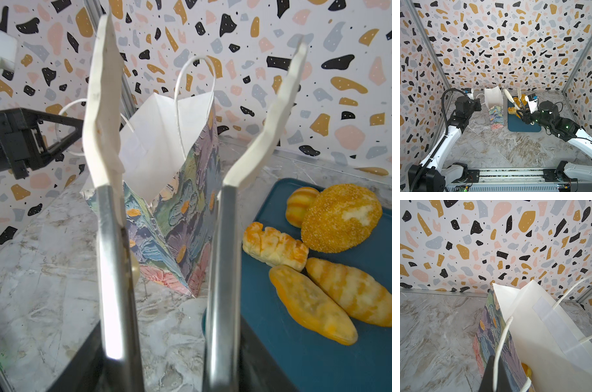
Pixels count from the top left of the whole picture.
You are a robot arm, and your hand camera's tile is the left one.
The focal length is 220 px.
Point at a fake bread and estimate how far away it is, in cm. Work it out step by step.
Position in the image: (340, 219)
Edges: (301, 236), (377, 198)
Apparent size = √((377 - 301)² + (236 - 198)²) = 85 px
Actual size ≈ 13.9 cm
Distance from the camera = focal length × actual size / apparent size = 220 × 13.9 / 85 = 36.0 cm
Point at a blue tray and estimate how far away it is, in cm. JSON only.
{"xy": [372, 356], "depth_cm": 31.4}
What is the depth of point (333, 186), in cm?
40.2
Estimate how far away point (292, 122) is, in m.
0.554
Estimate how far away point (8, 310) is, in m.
0.485
